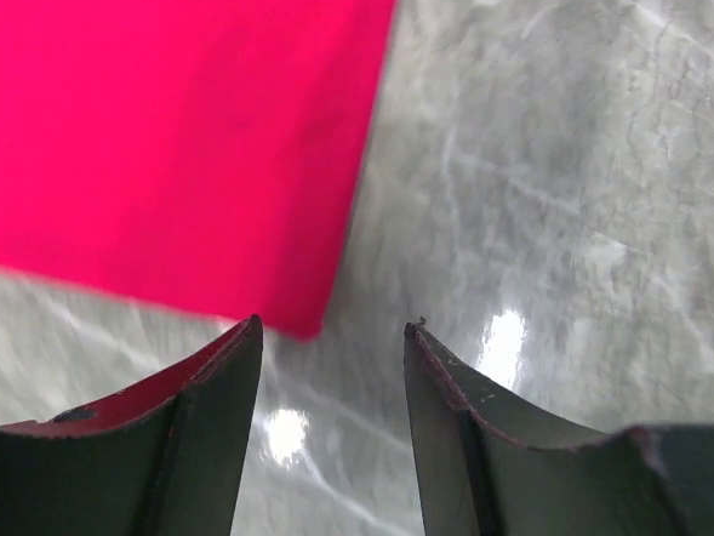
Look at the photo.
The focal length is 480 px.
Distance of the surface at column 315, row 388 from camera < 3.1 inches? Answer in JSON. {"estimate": false}
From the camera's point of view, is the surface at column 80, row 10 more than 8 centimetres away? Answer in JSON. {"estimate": true}
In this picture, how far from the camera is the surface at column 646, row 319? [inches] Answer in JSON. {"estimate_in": 6.6}
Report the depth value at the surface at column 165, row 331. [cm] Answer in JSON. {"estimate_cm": 17.9}
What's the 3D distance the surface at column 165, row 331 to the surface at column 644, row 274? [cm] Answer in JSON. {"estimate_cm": 17.6}
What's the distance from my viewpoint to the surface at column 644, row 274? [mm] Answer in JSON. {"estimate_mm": 167}
